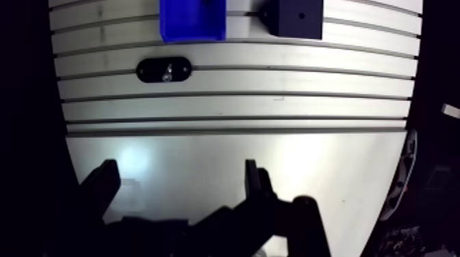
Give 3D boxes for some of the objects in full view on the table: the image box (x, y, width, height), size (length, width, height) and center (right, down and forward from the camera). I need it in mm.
1. black oval plate: [136, 57, 56, 26], [102, 42, 18], [-120, -108, 461] mm

